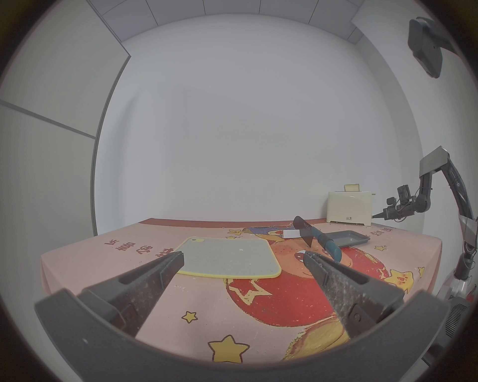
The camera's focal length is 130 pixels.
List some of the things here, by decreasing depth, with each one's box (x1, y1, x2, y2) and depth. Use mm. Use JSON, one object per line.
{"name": "cream toaster", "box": [326, 191, 372, 226], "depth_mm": 476}
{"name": "dark gray tray", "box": [326, 230, 370, 248], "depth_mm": 348}
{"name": "blue handled knife", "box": [293, 216, 342, 262], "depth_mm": 342}
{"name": "gray cutting board", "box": [176, 237, 282, 279], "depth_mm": 284}

